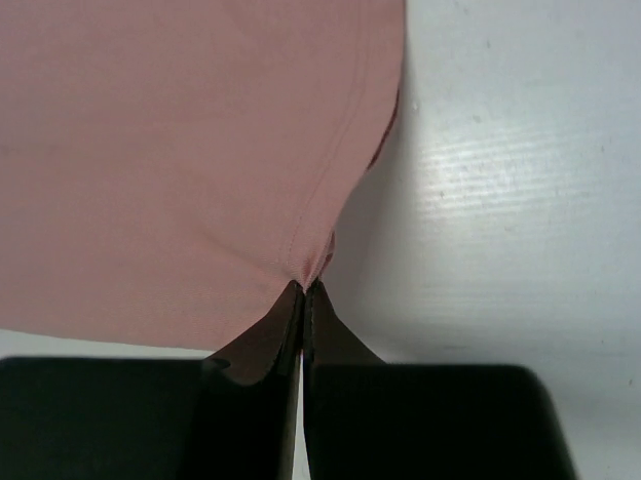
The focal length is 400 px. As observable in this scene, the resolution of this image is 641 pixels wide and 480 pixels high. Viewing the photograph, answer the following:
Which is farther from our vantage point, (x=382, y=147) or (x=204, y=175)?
(x=204, y=175)

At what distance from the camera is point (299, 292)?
5.13 inches

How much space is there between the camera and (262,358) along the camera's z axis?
79 millimetres

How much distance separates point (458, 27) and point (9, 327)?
394 millimetres

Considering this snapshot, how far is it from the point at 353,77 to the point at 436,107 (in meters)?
0.050

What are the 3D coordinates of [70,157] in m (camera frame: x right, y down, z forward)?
(-0.191, -0.063, 0.307)

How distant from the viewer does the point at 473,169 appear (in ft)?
0.679

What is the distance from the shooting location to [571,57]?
192 mm

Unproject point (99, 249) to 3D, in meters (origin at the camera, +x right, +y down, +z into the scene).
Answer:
(-0.163, 0.007, 0.295)

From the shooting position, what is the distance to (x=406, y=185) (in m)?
0.219

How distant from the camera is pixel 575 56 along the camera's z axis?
0.192 m

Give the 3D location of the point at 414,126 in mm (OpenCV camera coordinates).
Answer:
(51, -61, 218)

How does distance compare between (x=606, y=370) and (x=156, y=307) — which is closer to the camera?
(x=606, y=370)

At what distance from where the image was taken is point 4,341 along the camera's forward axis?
0.336 metres

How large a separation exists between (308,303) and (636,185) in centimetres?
16.6

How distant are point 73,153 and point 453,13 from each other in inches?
11.03

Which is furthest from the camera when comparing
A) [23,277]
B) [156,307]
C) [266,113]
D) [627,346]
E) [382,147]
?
[23,277]

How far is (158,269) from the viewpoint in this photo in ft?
0.908

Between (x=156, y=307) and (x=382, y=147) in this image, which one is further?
(x=156, y=307)

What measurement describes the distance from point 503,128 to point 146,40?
247 millimetres

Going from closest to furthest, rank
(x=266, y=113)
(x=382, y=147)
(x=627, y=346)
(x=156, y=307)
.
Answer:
1. (x=627, y=346)
2. (x=382, y=147)
3. (x=266, y=113)
4. (x=156, y=307)

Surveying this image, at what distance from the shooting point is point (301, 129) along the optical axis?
0.241 metres

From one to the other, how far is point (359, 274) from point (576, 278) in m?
0.107
